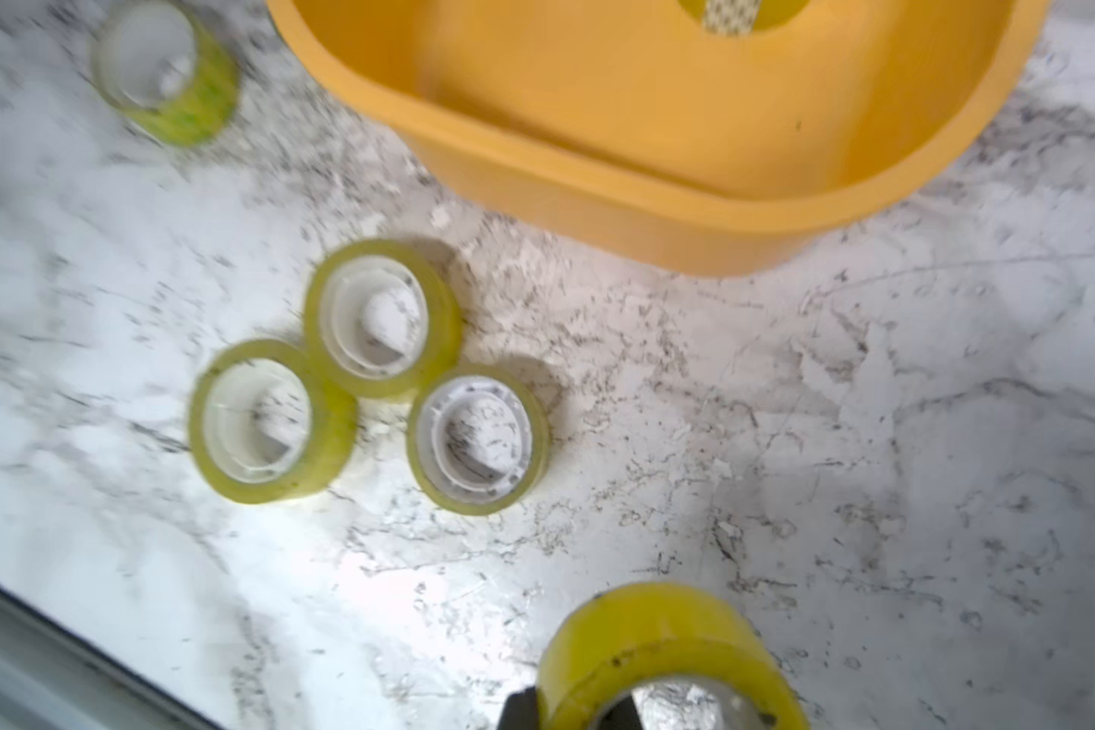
1. would the roll at [272, 417] be more than 70 millimetres across
no
2. distance camera the roll at [272, 417]
No need to be exact.
179 millimetres
